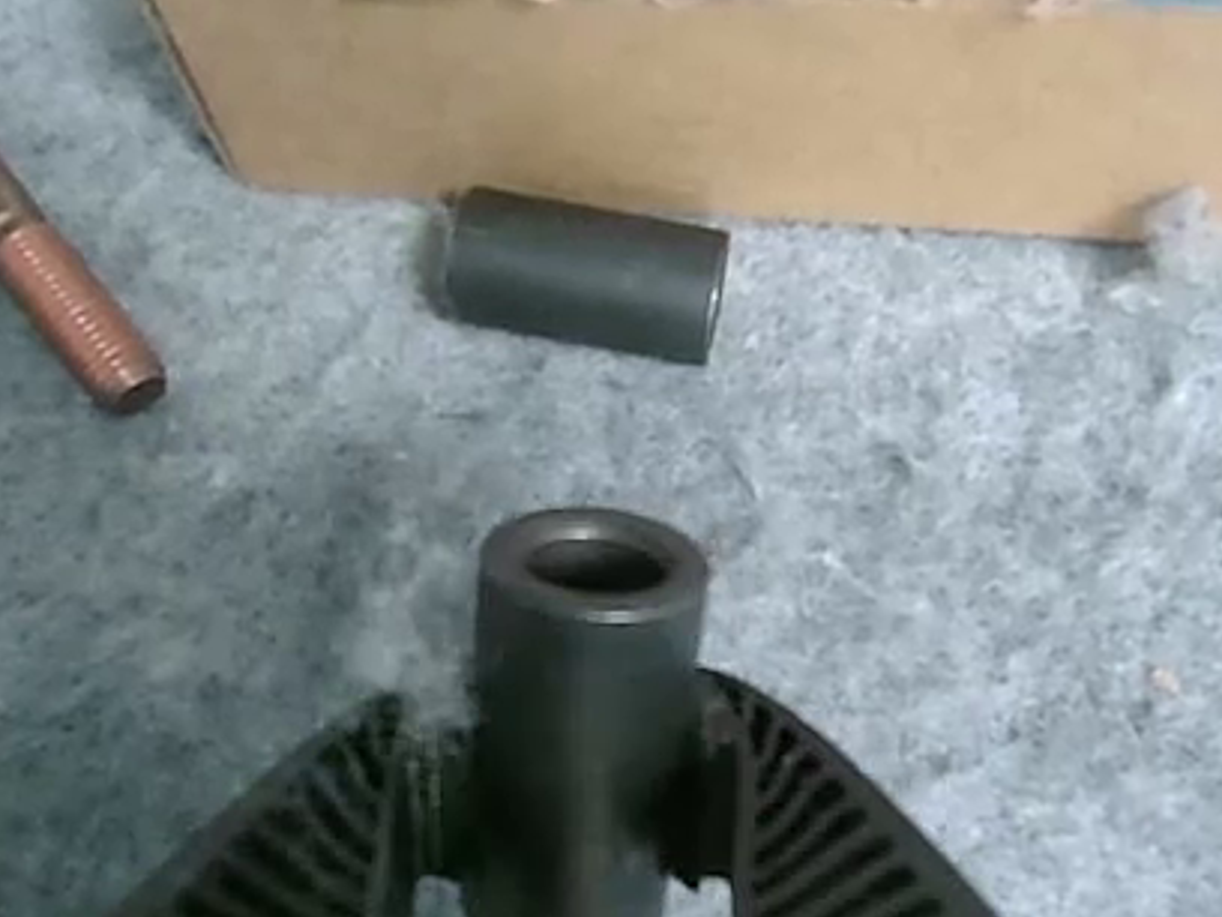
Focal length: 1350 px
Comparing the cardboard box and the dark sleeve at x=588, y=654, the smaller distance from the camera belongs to the dark sleeve.
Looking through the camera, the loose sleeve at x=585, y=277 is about 17 centimetres away.
